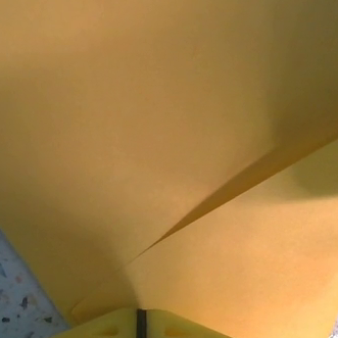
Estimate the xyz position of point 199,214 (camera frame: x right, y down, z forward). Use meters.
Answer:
(0.007, 0.011, 0.094)

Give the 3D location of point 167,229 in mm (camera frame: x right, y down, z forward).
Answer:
(-1, 14, 92)

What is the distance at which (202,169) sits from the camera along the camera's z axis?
0.093 metres

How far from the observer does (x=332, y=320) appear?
0.109m

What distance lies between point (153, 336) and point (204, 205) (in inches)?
1.29

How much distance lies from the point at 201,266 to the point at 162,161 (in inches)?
1.06

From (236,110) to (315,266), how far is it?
1.76 inches

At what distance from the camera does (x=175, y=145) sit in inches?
3.57

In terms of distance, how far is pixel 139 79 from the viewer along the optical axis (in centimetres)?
8.7

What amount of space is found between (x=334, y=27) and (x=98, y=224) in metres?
0.075

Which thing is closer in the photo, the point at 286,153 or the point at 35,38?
the point at 35,38

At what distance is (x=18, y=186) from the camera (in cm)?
8.0

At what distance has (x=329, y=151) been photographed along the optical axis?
100 millimetres

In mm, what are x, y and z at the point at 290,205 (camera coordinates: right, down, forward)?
(29, 9, 98)

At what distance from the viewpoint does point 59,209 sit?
83mm

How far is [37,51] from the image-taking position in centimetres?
7.9

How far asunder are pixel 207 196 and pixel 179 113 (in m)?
0.020

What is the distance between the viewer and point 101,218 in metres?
0.087

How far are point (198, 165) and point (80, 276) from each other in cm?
3.6

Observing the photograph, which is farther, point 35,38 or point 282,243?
point 282,243
